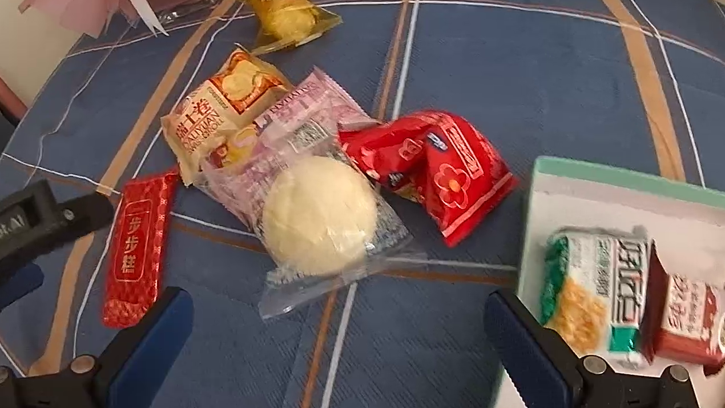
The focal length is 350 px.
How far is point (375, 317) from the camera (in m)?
0.17
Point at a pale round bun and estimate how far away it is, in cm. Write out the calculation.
Position in the image: (321, 205)
Edge pixels: (297, 271), (342, 162)
Span in pixels = sqrt((342 - 297)^2 + (271 - 162)^2) = 118 px
Physical span ≈ 5.3 cm
Depth = focal length * physical span / span in pixels = 350 * 5.3 / 118 = 15.7 cm
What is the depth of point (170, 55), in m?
0.34
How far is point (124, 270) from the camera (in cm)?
20.6
